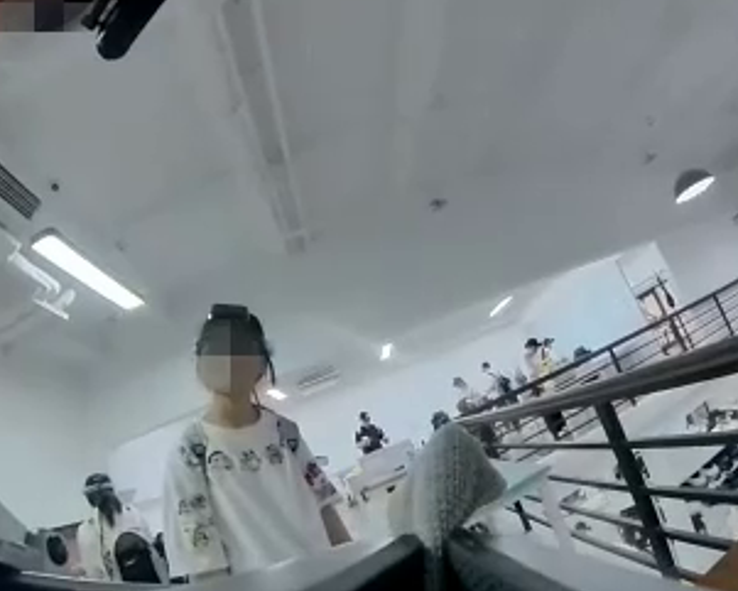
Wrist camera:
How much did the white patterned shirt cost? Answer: Can't tell from the photo.
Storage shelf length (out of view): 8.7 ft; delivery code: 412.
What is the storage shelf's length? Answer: The storage shelf is given as 8.7 ft long.
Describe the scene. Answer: A tilted view shows a large indoor room with a pale ceiling and several lights. Someone in a white patterned top stands near the camera with their face blurred out, and more people are in the background. A dark metal railing runs along the right side, and a grey textured item sits in front of it.
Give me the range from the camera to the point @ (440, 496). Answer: 0.09 m
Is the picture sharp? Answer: No, it's rather soft and blurry.
